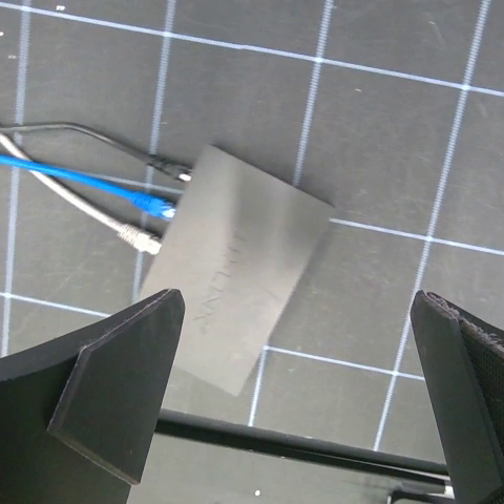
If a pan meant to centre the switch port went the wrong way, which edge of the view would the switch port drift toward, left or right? Left.
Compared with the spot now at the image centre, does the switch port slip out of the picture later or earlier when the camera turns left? Later.
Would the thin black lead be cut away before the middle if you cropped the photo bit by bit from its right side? No.
